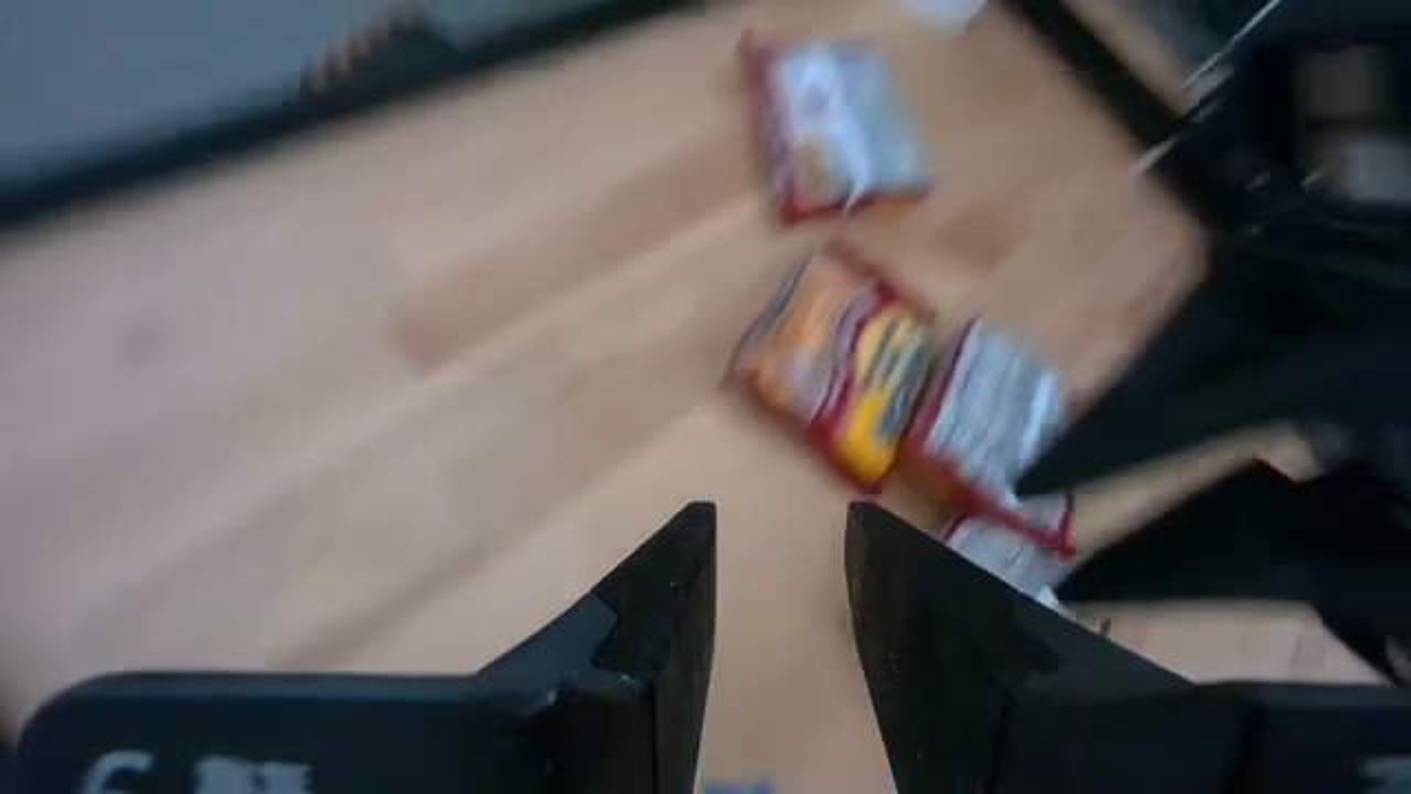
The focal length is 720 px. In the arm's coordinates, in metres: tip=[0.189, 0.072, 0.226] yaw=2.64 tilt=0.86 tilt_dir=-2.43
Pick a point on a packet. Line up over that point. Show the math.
Packet: pixel (834, 353)
Going straight down, the gripper lands at: (530, 667)
Offset right in the image: about 0.144 m
Offset up in the image: about 0.168 m
Image right, in the arm's axes = (cos(yaw), sin(yaw)) = (cos(2.64), sin(2.64)) = (-0.877, 0.481)
Image up, in the arm's axes = (-sin(yaw), cos(yaw)) = (-0.481, -0.877)
Move = offset right * image right + offset up * image up = 0.144 * (-0.877, 0.481) + 0.168 * (-0.481, -0.877) = (-0.207, -0.078) m
New position = tip + move = (0.189, 0.072) + (-0.207, -0.078) = (-0.018, -0.006) m
Length of the move = sqrt((-0.207)^2 + (-0.078)^2) = 0.221 m
Lined up before moving (within 0.02 m)? 0.221 >= 0.02, so no
